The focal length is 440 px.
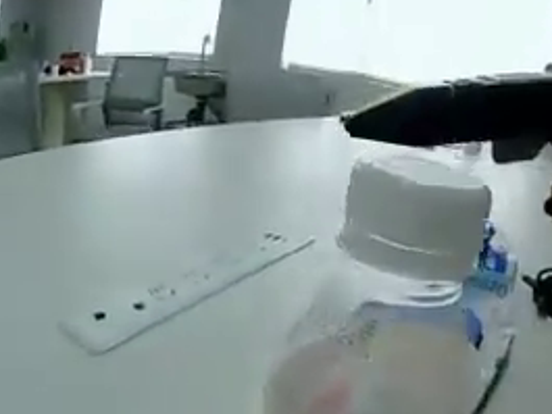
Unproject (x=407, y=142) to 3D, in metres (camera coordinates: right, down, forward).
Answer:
(0.053, -0.027, 0.173)

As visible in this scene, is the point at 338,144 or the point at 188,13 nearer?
the point at 338,144

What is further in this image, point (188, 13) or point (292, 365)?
point (188, 13)

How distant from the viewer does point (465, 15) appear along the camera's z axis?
217.2 cm

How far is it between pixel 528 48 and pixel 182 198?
221.8 cm

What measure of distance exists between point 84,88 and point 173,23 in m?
0.934

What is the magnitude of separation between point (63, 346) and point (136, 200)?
1.015 feet

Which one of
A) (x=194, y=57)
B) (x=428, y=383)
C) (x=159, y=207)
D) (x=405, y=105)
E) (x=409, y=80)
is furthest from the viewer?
(x=194, y=57)

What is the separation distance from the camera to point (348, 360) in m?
0.091

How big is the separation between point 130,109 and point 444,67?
6.638ft

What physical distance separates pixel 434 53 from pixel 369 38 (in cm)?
42.2

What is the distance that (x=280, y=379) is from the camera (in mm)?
102

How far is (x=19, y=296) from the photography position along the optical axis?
12.89 inches

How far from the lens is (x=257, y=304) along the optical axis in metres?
0.361

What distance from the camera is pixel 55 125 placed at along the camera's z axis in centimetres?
308.8

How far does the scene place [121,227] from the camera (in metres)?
0.481

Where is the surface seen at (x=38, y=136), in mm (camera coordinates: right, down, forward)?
(-783, -240, 1272)

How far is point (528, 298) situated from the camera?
0.403 m

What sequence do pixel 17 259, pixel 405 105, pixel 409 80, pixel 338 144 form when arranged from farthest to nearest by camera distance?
pixel 409 80, pixel 338 144, pixel 17 259, pixel 405 105

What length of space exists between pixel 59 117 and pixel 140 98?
2.502 ft

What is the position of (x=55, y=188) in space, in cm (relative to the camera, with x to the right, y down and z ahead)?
(-32.7, -3.3, 58.9)

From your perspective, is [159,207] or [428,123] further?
[159,207]

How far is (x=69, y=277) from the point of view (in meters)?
0.368
